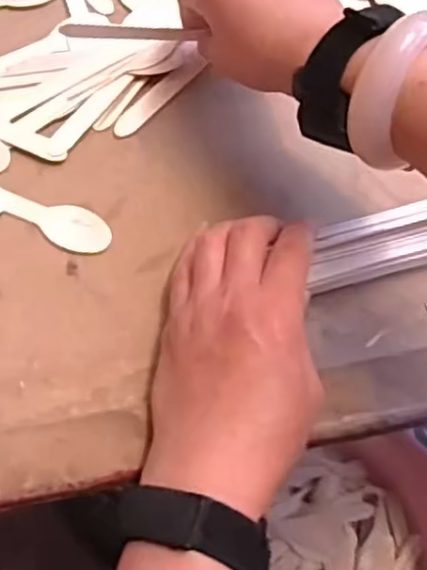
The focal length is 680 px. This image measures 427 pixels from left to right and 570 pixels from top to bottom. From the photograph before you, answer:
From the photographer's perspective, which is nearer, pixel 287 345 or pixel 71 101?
pixel 287 345

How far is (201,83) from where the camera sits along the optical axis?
459 mm

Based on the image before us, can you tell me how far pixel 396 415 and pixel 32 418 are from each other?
0.640 ft

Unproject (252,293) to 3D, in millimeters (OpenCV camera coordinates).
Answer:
(19, 3, 357)

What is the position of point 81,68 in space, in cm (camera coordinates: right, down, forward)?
(-9.2, -15.2, 45.3)

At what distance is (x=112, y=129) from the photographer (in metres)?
0.445

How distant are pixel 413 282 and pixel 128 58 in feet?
0.774

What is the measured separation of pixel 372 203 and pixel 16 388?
249 mm

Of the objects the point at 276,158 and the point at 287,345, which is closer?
the point at 287,345

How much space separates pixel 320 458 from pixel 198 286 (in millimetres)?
503

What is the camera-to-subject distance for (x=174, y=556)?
0.992 ft

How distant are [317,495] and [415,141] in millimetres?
580

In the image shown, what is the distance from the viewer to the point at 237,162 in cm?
46.3

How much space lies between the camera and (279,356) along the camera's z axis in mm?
342

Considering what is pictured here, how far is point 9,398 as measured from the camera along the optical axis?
0.388 m

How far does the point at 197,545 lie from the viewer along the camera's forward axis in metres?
0.301

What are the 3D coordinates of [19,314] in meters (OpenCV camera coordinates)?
(-0.117, 0.018, 0.405)

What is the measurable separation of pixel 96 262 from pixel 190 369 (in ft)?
0.333

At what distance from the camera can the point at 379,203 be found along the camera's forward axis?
1.484 feet

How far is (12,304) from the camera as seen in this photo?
0.406m
